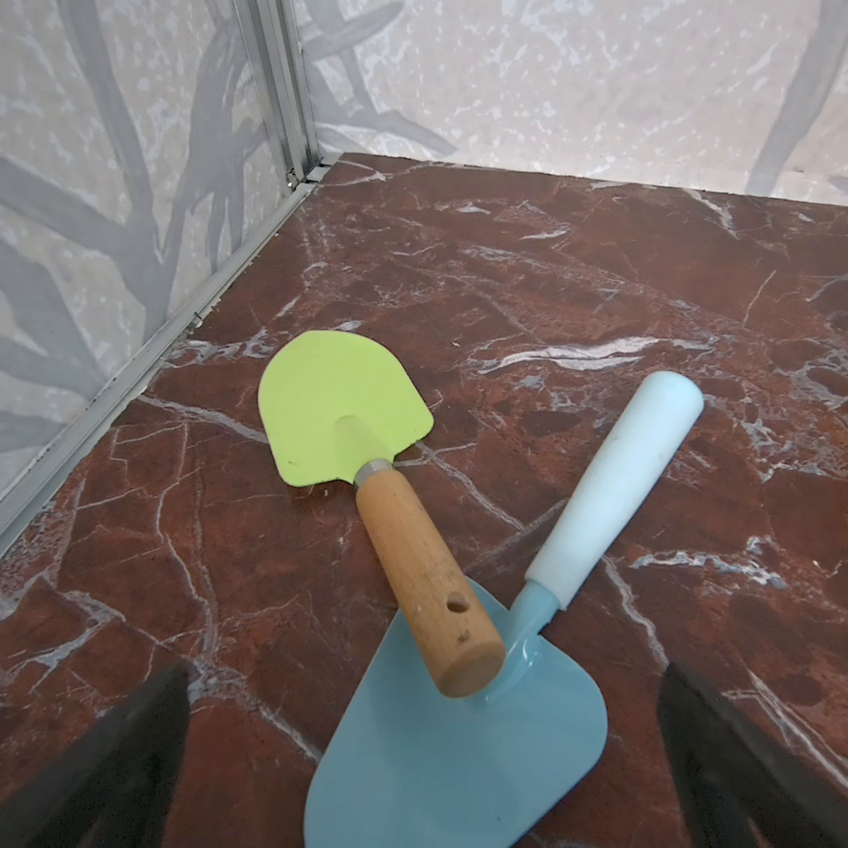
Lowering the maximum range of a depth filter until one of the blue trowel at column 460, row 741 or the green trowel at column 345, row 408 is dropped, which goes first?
the green trowel

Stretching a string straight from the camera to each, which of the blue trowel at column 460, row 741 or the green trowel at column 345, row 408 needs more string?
the green trowel

